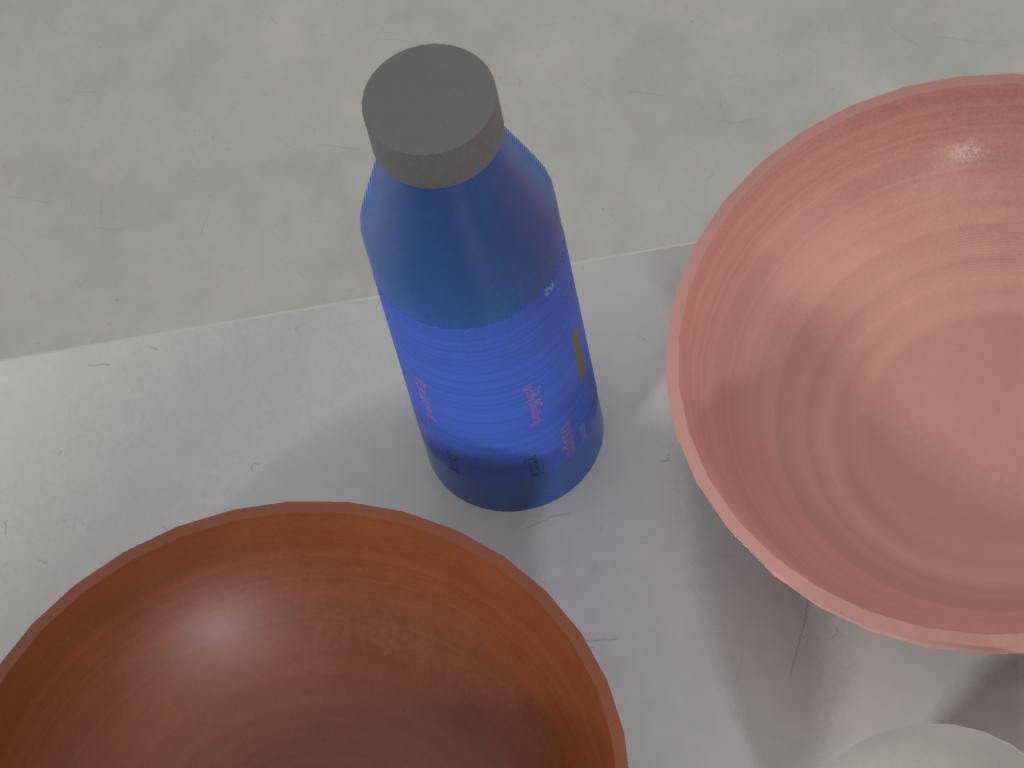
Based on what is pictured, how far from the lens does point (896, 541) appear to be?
0.866 meters

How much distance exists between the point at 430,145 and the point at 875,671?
0.181 metres

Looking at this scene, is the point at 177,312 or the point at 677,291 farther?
the point at 177,312

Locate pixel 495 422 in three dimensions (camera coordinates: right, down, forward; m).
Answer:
(-0.004, 0.009, 0.851)

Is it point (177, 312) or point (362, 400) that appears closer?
point (362, 400)

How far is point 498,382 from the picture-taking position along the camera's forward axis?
83.6cm

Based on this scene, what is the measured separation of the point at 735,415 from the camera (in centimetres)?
87.3

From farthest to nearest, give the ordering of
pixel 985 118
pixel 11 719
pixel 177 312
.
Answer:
1. pixel 177 312
2. pixel 985 118
3. pixel 11 719

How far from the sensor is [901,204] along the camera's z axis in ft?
2.956

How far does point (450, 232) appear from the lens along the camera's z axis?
31.13 inches

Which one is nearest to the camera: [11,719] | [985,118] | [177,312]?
[11,719]

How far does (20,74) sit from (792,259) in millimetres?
1088

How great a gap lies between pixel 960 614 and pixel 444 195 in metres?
0.167

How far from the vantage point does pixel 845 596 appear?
840 mm

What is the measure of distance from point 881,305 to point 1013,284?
0.034 meters

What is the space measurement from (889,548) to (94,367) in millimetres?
216

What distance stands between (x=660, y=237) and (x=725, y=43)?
125 mm

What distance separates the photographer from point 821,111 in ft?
6.031

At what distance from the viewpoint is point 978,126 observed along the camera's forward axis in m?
0.895

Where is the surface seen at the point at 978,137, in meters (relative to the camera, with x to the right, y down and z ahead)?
(0.118, -0.063, 0.896)

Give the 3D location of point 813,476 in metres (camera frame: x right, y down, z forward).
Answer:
(0.075, 0.023, 0.875)

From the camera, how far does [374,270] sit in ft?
2.676

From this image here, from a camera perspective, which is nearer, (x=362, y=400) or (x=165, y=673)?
(x=165, y=673)
